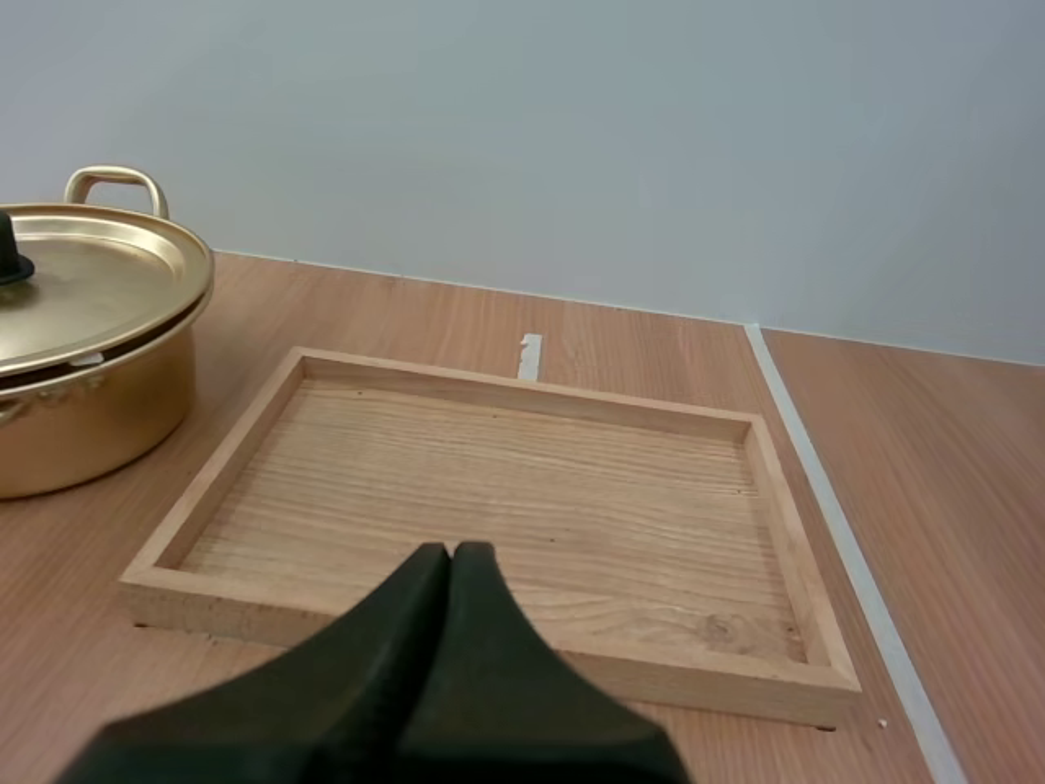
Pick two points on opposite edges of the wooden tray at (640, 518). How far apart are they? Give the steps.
True size: about 25.9 cm
Edges: (193, 482), (818, 576)
Size in the image = sqrt((818 - 193)^2 + (576 - 482)^2) = 632 px
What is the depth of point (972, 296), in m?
0.454
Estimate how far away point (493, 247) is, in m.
0.461
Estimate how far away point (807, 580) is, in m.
0.256
